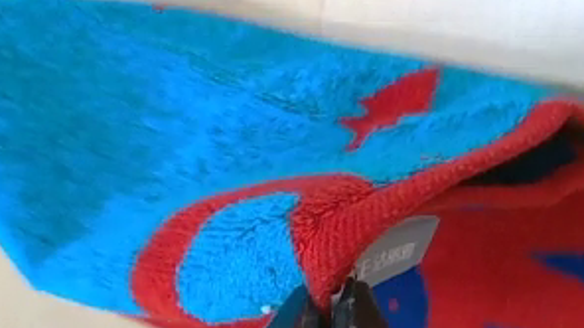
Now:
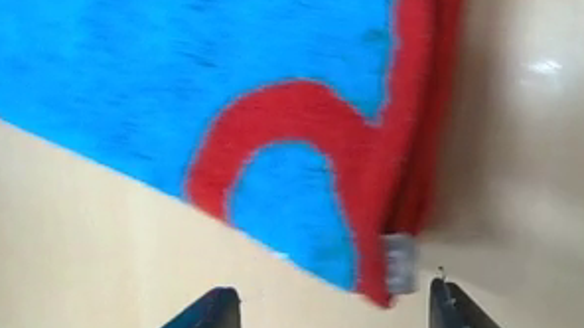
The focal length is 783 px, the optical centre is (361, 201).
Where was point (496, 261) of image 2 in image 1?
out of view
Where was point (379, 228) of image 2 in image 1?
moved
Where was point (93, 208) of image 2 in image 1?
out of view
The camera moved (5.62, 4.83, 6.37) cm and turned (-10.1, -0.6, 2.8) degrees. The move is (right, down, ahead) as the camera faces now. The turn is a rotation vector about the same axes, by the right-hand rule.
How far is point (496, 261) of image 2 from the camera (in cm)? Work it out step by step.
In image 1: out of view, so can't triangulate
Depth by eye ≈ 18.4 cm
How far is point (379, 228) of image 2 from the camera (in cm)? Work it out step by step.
In image 1: it moved, so can't triangulate
Depth by eye ≈ 17.4 cm
